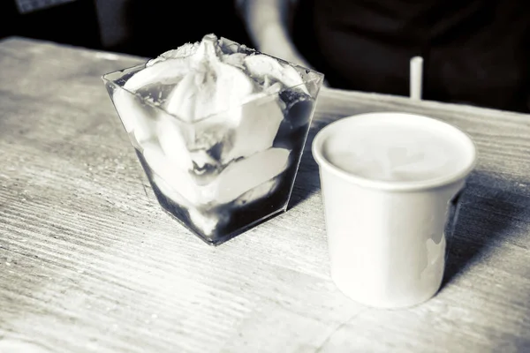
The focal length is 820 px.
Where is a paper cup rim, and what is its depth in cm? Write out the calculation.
Pixel: (392, 184)
Edge pixels: (311, 148), (475, 161)
Size in pixels = sqrt((475 - 311)^2 + (161 - 148)^2) = 165 px
Real size: about 7.4 cm
Depth = focal length * real size / size in pixels = 820 * 7.4 / 165 = 36.8 cm
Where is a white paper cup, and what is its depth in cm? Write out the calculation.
Pixel: (389, 212)
Edge pixels: (383, 307), (394, 113)
Size in pixels = sqrt((394 - 383)^2 + (307 - 113)^2) = 194 px
Real size: about 9.1 cm
Depth = focal length * real size / size in pixels = 820 * 9.1 / 194 = 38.5 cm
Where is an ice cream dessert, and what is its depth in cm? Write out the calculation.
Pixel: (216, 131)
Edge pixels: (156, 57), (280, 211)
Size in pixels = sqrt((280 - 156)^2 + (211 - 57)^2) = 198 px
Real size: about 10.3 cm
Depth = focal length * real size / size in pixels = 820 * 10.3 / 198 = 42.7 cm
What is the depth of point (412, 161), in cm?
38.4
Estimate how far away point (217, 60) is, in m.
0.433
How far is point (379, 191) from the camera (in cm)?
36.2
